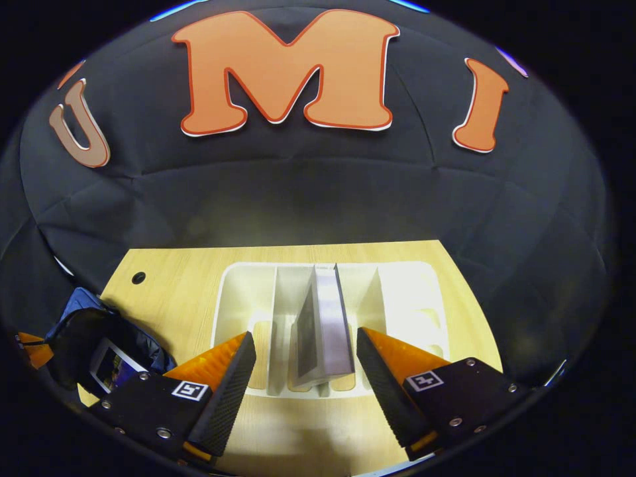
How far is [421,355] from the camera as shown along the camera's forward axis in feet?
0.314

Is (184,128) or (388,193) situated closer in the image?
(184,128)

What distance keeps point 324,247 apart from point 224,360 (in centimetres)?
52.4

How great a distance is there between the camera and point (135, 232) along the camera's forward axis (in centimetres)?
46.9

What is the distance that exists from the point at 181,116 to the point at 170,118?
0.96 inches

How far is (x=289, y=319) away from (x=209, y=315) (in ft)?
0.616

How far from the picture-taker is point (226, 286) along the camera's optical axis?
0.316 metres

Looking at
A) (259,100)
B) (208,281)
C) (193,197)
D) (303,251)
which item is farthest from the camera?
(303,251)

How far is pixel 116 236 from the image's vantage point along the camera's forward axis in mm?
460

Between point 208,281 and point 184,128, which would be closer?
point 184,128

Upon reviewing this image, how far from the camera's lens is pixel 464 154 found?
0.363 metres

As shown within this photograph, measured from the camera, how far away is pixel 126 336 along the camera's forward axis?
277mm

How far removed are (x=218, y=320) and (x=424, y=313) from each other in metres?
0.315

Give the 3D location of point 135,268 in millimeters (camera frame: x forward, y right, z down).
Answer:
(491, -577, 106)

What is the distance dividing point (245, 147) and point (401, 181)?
0.325 m

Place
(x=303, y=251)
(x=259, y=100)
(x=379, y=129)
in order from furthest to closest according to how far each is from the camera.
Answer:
(x=303, y=251) → (x=379, y=129) → (x=259, y=100)

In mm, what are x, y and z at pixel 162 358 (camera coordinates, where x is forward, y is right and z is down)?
(280, -307, 279)

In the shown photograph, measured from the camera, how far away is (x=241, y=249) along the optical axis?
1.932 feet

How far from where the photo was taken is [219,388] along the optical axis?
0.069m

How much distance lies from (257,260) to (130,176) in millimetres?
420

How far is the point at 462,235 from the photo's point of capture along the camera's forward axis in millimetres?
602

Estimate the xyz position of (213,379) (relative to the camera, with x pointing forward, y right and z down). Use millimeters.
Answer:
(76, -50, 81)

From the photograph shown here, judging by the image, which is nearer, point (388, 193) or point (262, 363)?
point (262, 363)
